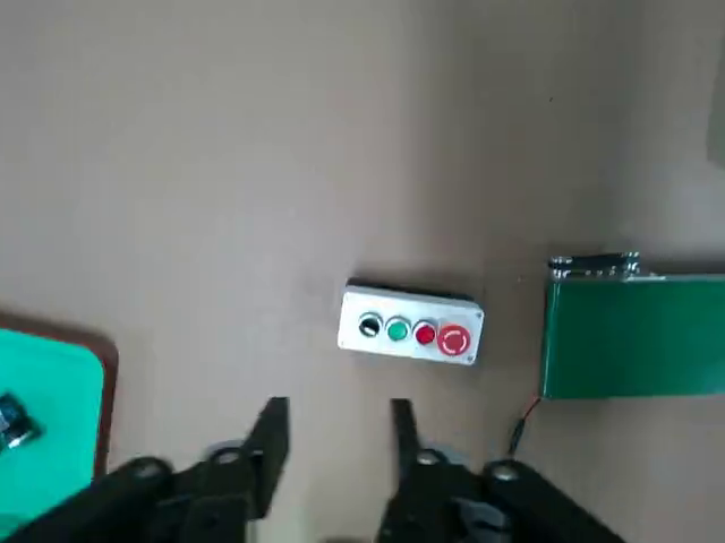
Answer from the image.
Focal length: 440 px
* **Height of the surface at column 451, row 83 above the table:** 0.0 inches
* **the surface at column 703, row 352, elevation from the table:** 2.6 inches
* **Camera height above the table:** 22.3 inches
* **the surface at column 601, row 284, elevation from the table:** 2.6 inches
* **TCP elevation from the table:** 16.8 inches
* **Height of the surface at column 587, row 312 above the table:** 2.6 inches
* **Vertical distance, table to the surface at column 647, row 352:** 2.6 inches
